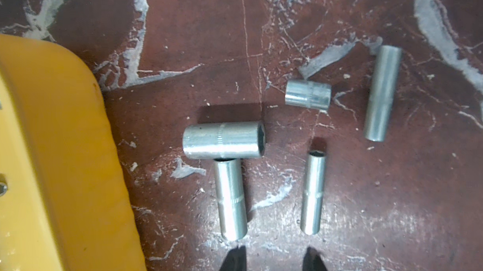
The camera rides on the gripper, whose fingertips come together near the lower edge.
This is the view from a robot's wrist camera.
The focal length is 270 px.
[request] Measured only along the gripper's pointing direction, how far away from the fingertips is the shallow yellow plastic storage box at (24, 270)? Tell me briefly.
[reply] 7.7 centimetres.
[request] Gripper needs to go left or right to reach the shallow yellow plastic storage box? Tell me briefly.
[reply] Left, no doubt.
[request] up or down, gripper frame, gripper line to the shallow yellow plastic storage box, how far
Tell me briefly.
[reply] Target offset 12.2 centimetres down.
